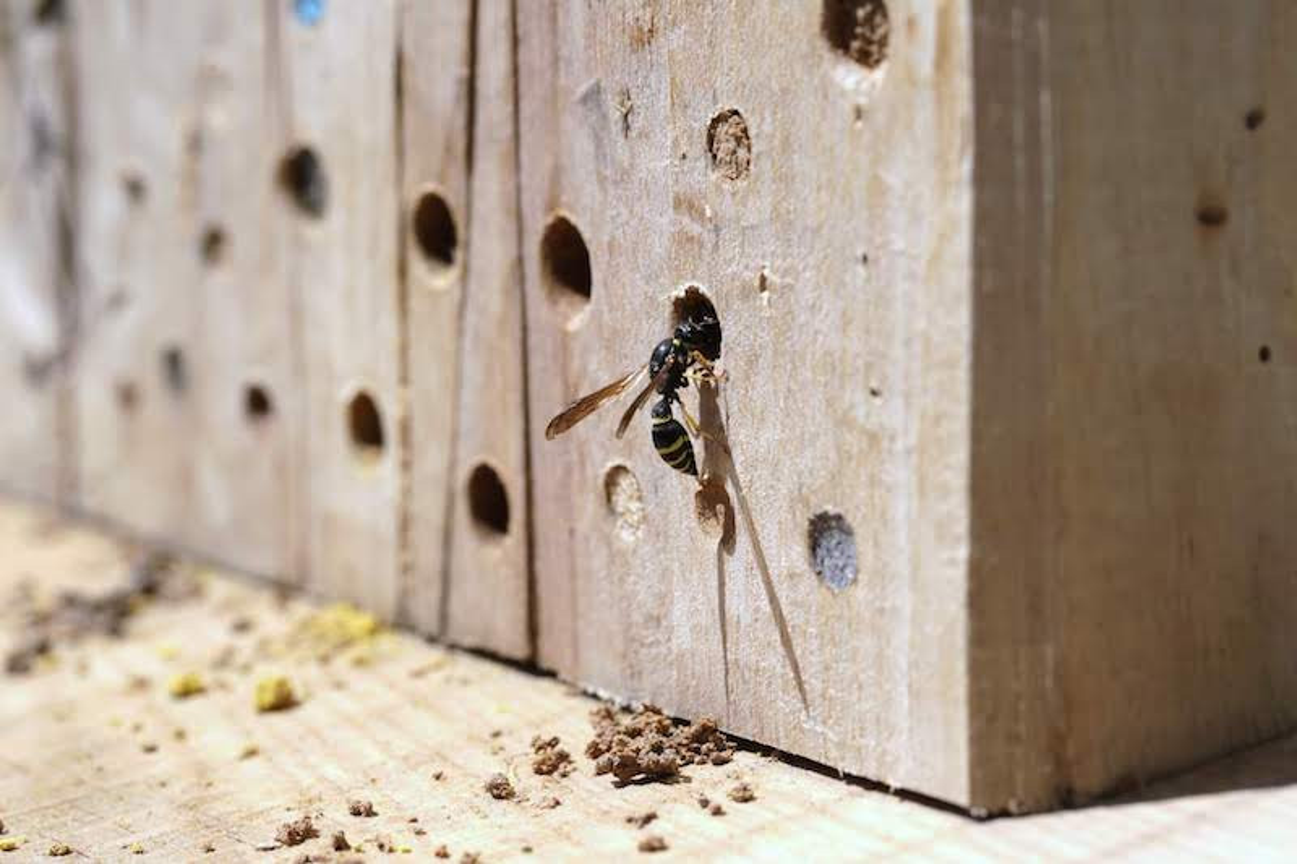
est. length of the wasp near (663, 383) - 0.5 inches
